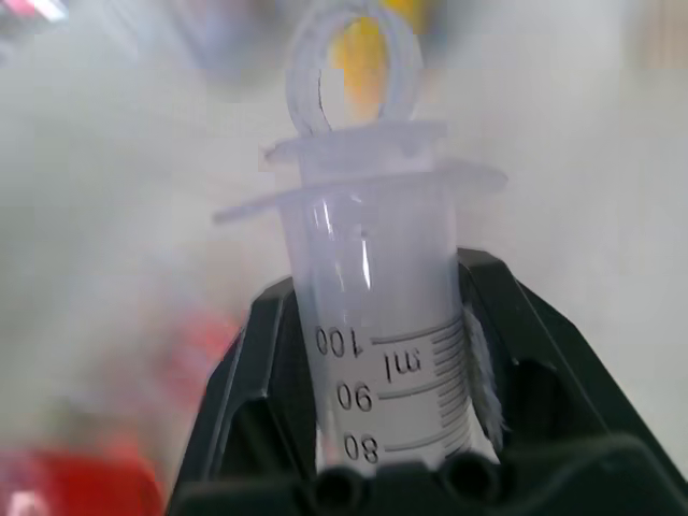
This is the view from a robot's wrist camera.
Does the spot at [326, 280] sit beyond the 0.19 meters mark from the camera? no
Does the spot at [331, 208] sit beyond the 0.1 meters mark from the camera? no
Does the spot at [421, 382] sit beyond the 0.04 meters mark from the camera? yes
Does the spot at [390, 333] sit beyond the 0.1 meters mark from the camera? no
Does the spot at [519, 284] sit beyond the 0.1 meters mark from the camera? no
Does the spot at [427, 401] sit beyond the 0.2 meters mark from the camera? no
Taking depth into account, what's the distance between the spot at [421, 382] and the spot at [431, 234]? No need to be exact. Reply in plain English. ~0.03 meters
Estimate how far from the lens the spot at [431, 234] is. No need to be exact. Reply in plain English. Its depth is about 0.08 meters.
